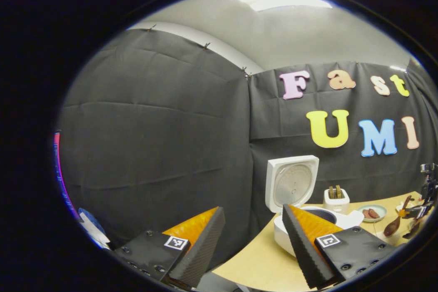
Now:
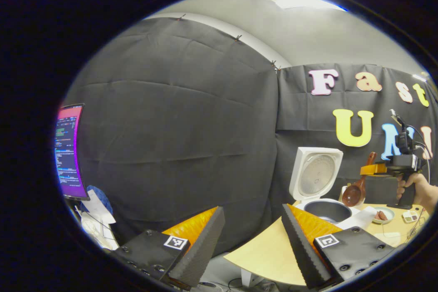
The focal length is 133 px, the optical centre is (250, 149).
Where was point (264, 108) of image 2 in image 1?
[235, 118]
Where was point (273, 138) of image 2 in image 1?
[248, 149]
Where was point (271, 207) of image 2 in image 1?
[256, 216]
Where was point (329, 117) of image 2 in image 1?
[303, 121]
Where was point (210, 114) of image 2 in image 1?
[177, 131]
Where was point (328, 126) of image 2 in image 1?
[302, 130]
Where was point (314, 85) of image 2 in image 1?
[285, 89]
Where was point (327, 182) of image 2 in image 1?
[306, 190]
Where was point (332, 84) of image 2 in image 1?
[303, 85]
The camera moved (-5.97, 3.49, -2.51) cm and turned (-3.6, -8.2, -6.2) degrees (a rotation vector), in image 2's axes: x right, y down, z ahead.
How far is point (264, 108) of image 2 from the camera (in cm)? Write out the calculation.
Match in image 1: (235, 118)
Lens distortion: too large to triangulate
Depth ≈ 115.1 cm
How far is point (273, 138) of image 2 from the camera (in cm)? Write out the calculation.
Match in image 1: (248, 149)
Lens distortion: small
Without the rotation = (248, 149) rotated by (3.6, 8.2, 6.2) degrees = (268, 141)
Shift in x = 268 - 273 = -5 px, too small to triangulate
Depth ≈ 127.3 cm
